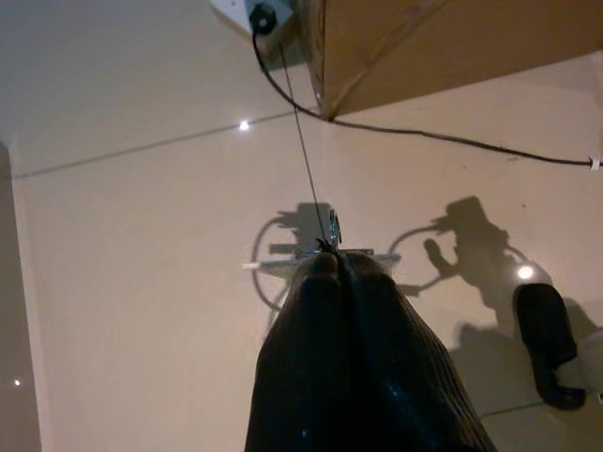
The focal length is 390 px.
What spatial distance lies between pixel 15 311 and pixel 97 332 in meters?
0.152

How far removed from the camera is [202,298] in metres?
0.644

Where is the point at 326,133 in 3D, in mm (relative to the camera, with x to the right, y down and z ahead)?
(35, -163, 669)

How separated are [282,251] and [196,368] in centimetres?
23.9

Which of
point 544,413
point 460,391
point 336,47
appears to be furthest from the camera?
point 544,413

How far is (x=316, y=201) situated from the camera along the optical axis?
658 millimetres

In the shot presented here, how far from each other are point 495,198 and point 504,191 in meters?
0.020

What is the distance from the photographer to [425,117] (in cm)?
66.7

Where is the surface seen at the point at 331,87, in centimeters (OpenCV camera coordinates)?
(3.7, -20.9, 57.4)

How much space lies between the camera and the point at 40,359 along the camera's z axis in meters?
0.643

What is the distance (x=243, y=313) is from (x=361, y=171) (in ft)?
1.022

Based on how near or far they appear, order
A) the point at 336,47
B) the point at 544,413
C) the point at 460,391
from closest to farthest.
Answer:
1. the point at 460,391
2. the point at 336,47
3. the point at 544,413

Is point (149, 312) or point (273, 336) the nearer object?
point (273, 336)

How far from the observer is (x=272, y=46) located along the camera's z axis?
67.4 cm

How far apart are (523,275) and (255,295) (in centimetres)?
44.8

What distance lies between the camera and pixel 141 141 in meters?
0.681

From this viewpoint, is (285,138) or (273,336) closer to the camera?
(273,336)

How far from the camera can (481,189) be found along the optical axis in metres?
0.656

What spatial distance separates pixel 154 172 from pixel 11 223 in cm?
27.1

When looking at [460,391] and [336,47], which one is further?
[336,47]

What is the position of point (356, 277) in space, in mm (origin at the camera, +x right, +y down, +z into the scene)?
(10, 10, 76)

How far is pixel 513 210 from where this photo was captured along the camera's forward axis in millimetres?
651

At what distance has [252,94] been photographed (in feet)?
2.221
